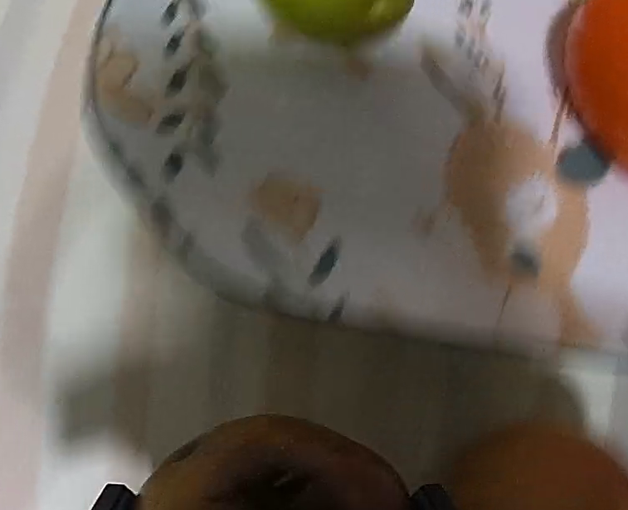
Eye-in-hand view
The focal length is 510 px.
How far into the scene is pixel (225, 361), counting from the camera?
Approximately 141 mm
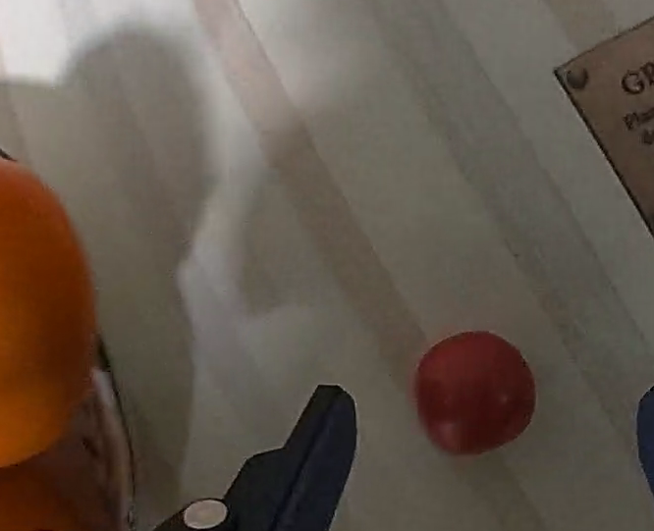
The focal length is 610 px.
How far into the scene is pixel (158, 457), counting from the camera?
Approximately 154 mm
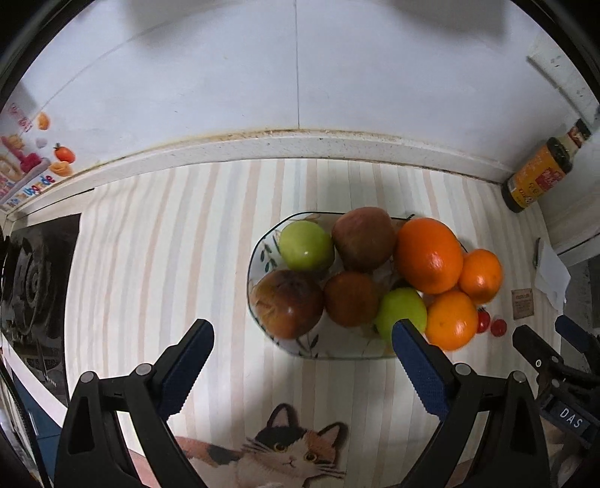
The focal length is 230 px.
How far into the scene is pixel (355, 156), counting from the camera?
Approximately 305 mm
